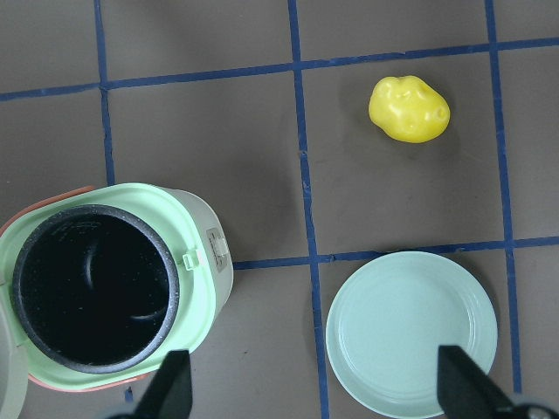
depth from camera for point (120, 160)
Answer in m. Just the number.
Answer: 0.511
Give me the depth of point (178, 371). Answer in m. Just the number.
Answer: 0.129
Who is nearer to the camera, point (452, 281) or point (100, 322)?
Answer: point (100, 322)
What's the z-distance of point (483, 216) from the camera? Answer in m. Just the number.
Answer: 0.494
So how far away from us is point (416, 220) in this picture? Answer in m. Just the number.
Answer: 0.498
